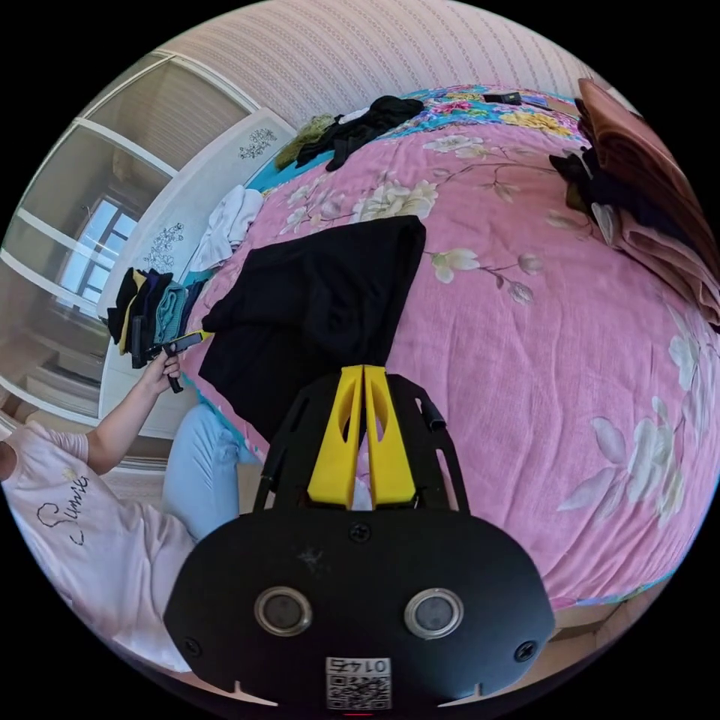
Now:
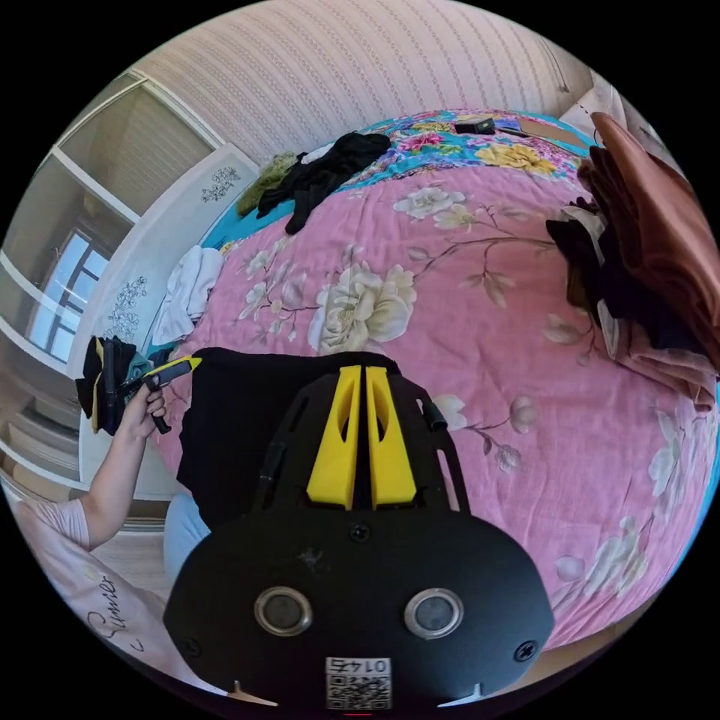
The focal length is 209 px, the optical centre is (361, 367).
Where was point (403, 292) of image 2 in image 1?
[427, 194]
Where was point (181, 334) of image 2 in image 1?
[220, 260]
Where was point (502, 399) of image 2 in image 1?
[510, 254]
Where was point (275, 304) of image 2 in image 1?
[315, 218]
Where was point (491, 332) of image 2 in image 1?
[499, 214]
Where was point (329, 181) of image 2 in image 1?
[366, 134]
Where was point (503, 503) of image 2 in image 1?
[522, 334]
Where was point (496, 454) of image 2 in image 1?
[508, 288]
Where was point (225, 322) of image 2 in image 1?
[265, 239]
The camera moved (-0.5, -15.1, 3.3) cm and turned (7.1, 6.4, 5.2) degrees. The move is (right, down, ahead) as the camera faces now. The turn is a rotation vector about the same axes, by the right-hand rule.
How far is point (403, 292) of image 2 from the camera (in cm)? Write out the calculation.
Match in image 1: (427, 194)
Lens distortion: too large to triangulate
Depth ≈ 27.2 cm
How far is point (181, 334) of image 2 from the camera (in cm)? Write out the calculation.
Match in image 1: (220, 260)
Lens distortion: too large to triangulate
Depth ≈ 53.2 cm
